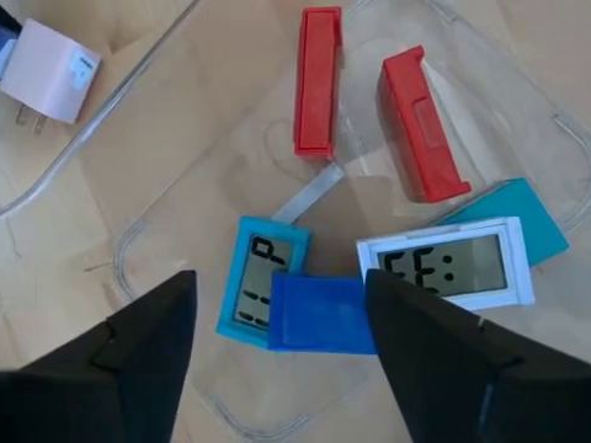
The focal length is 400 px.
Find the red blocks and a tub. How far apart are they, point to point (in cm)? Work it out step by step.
Red blocks: pixel (318, 80), depth ≈ 16.6 cm
Tub: pixel (564, 135), depth ≈ 17.7 cm
Offset across the image ≈ 11.4 cm
Depth offset = 17.7 - 16.6 = 1.1 cm
Total distance = √(offset across the image² + depth offset²) = √(11.4² + 1.1²) = 11.5 cm
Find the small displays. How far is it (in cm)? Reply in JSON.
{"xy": [447, 266], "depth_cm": 15.8}
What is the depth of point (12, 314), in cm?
26.0
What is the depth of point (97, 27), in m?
0.234
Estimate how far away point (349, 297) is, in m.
0.178
